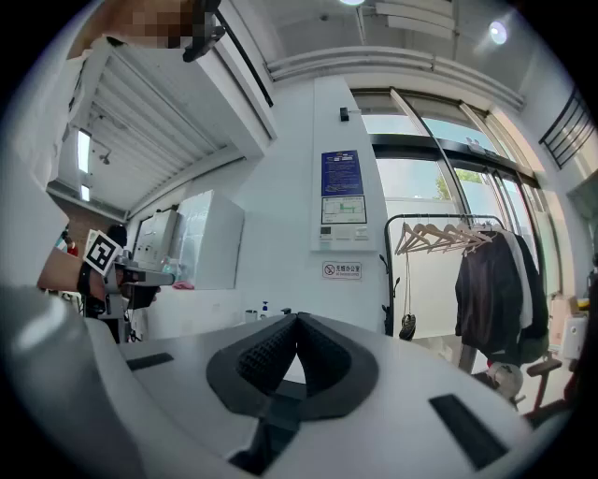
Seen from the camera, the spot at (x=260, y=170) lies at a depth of 1313 mm.
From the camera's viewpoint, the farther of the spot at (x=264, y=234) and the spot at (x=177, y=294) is the spot at (x=264, y=234).
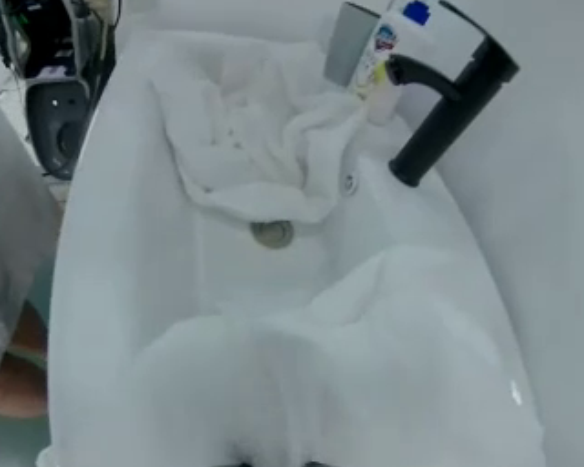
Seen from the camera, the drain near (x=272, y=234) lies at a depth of 381 mm.
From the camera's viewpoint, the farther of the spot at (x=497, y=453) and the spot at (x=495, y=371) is the spot at (x=495, y=371).
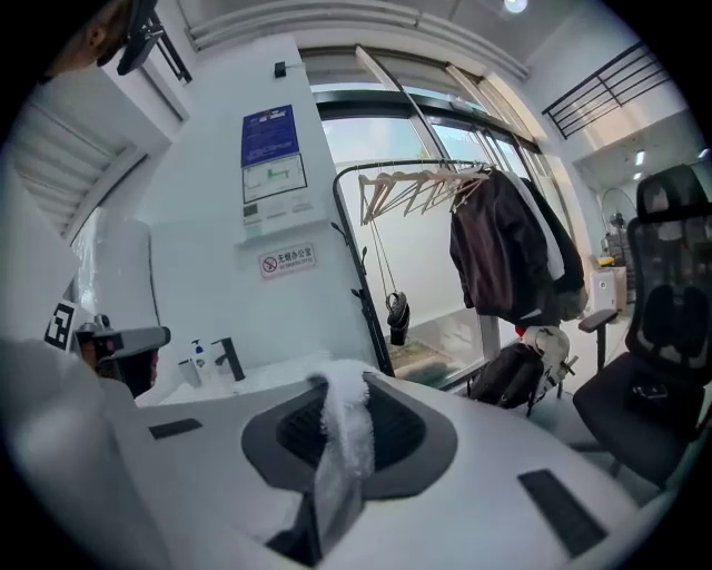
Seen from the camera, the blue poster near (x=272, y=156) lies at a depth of 644 mm.
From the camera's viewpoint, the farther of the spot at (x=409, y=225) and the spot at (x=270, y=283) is the spot at (x=409, y=225).
